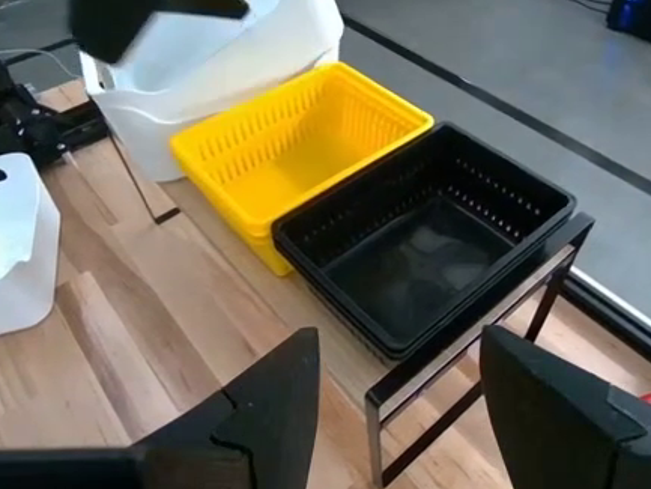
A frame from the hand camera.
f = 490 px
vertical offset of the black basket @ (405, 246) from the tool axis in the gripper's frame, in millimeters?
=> down by 51
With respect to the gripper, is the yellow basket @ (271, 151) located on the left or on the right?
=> left
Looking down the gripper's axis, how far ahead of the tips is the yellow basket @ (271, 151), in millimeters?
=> 299
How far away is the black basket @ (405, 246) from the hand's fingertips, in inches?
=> 9.1
